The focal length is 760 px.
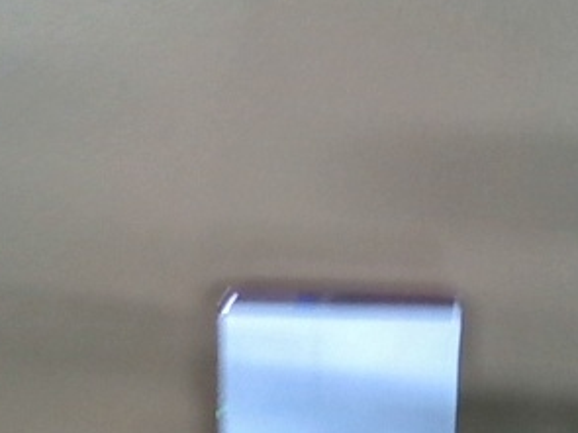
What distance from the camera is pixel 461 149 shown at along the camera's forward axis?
0.23 m

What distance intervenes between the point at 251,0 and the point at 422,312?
4.25 inches

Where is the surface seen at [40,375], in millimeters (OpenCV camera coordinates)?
(-85, 54, 260)

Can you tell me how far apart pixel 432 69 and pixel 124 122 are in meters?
0.10

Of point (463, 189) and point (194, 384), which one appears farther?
point (194, 384)

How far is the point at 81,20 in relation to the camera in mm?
231

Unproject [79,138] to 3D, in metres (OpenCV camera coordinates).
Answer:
(-0.066, -0.025, 0.239)

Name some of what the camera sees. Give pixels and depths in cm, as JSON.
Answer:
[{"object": "phone", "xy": [341, 422], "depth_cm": 24.3}]

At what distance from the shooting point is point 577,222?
23.3 cm

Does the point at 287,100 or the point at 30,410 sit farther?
the point at 30,410

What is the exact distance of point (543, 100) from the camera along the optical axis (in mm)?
225

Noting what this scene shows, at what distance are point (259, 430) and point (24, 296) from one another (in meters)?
0.09

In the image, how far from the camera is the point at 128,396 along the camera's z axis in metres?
0.26

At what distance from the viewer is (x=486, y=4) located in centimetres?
22.0

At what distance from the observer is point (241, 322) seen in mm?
236

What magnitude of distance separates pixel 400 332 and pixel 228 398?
0.193 ft

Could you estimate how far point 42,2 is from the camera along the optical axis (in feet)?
0.76
